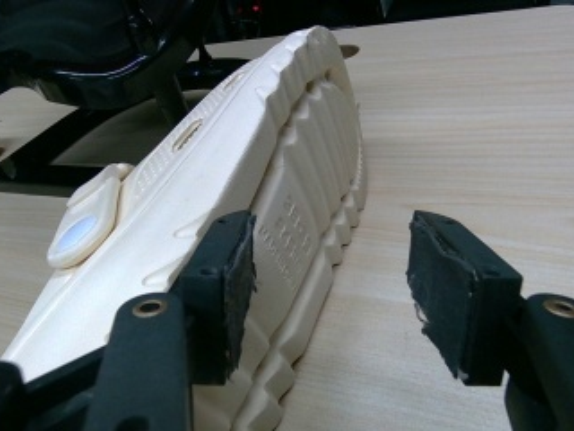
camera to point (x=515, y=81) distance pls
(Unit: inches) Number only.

12.3

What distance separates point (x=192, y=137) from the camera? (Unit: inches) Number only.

6.0

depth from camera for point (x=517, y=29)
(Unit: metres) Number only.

0.386

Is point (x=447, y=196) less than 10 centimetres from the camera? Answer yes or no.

No.

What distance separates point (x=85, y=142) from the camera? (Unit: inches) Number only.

16.3

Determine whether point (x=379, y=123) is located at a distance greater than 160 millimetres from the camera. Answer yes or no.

Yes.

